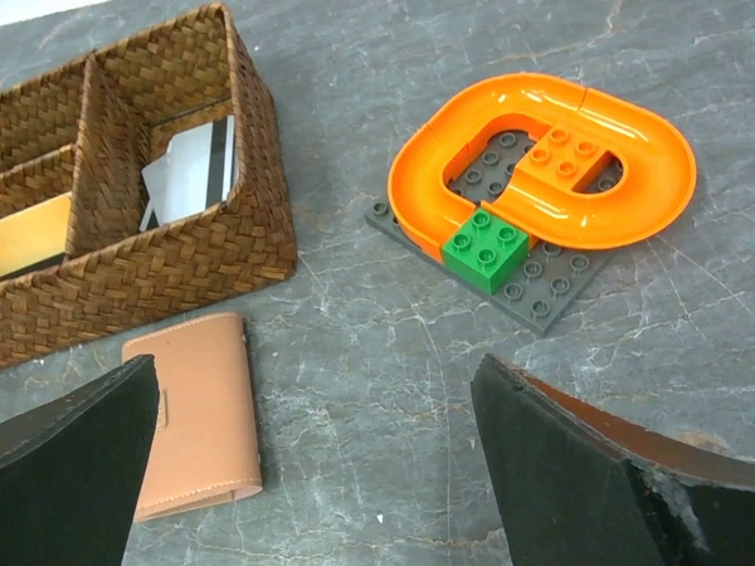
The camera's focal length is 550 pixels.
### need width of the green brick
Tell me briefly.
Just about 3.4 cm.

